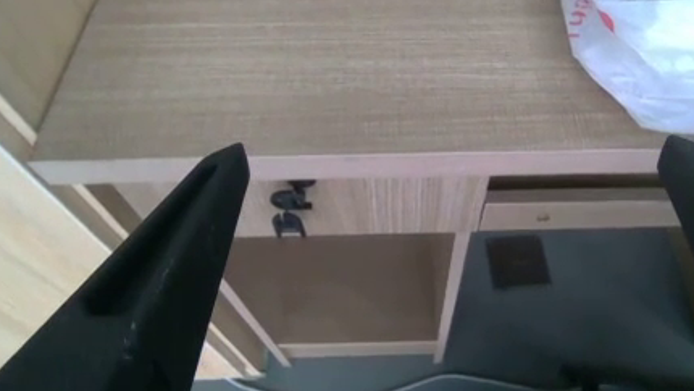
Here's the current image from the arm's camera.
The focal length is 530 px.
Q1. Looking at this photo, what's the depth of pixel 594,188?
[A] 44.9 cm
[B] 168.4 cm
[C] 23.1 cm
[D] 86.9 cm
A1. A

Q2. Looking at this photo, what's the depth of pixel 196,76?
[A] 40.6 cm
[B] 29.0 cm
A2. A

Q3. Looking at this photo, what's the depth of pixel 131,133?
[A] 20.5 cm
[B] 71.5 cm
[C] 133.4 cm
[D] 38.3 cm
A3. D

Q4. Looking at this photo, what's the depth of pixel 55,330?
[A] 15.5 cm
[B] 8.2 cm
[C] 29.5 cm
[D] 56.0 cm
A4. B

